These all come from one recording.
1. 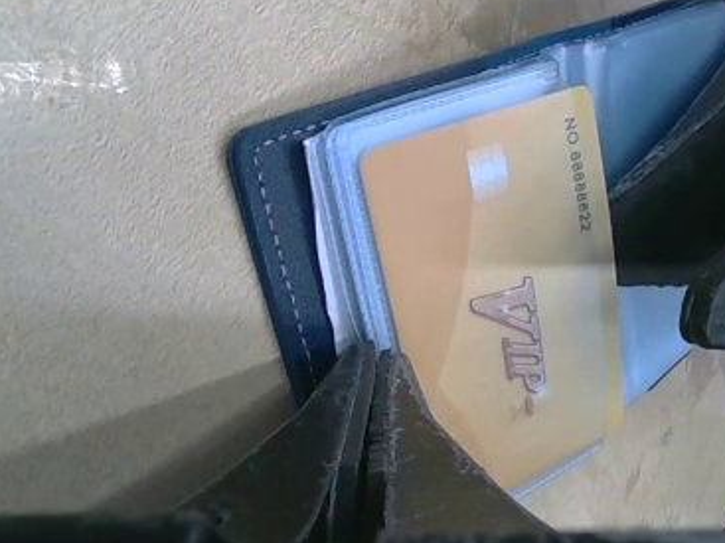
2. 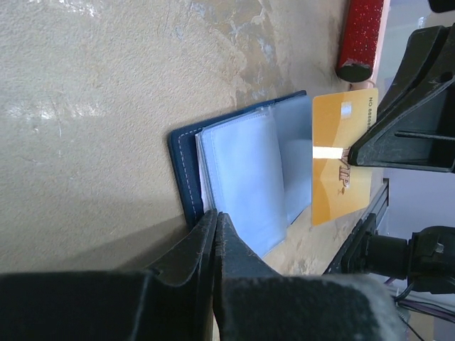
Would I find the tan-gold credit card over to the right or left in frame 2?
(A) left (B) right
(B)

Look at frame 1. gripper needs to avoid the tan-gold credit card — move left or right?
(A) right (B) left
(B)

